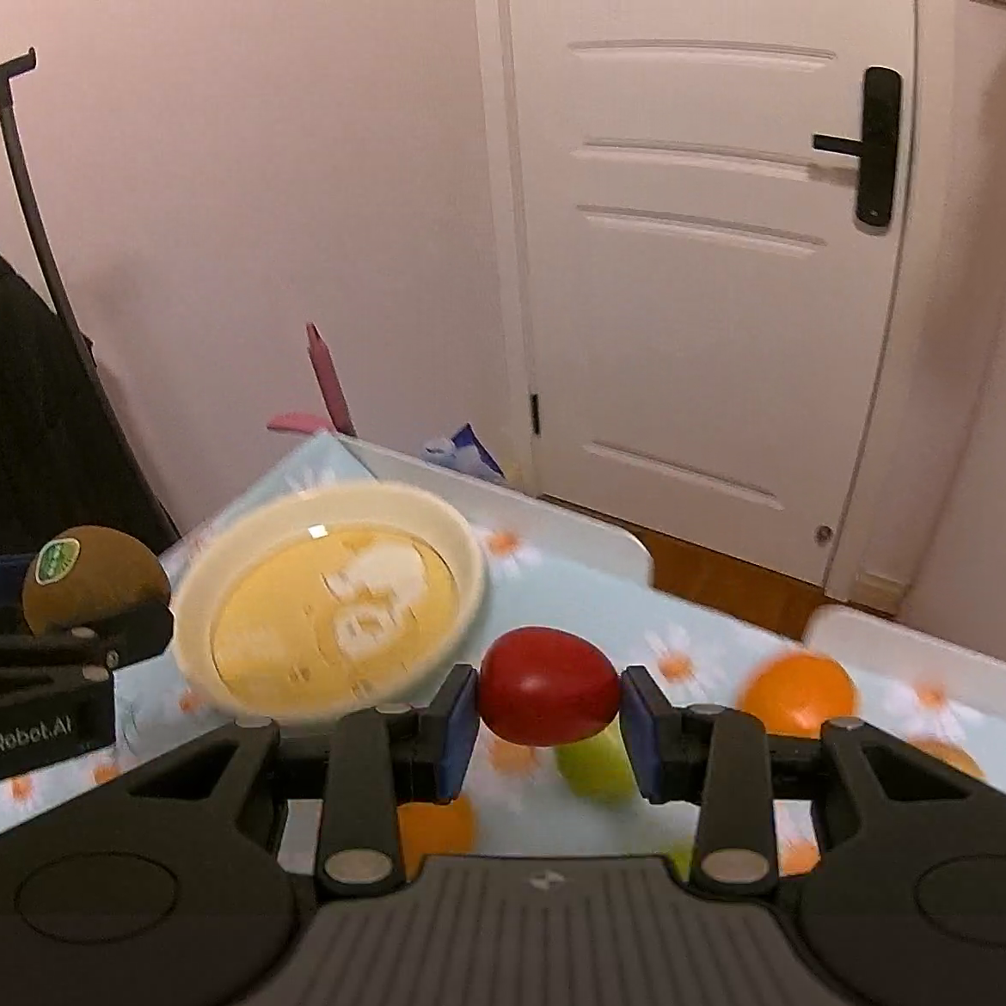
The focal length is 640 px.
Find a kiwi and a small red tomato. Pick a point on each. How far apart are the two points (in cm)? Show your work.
Kiwi: pixel (94, 572), depth ≈ 16.7 cm
Small red tomato: pixel (547, 689), depth ≈ 12.8 cm
Offset in the image plane ≈ 14.5 cm
Depth offset = 16.7 - 12.8 = 3.9 cm
Total distance = sqrt(offset in the image plane^2 + depth offset^2) = sqrt(14.5^2 + 3.9^2) = 15.0 cm
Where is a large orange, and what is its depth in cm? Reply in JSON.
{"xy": [795, 692], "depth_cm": 27.6}
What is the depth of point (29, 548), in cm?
49.0
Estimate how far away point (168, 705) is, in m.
0.337
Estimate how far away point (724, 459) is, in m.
1.348
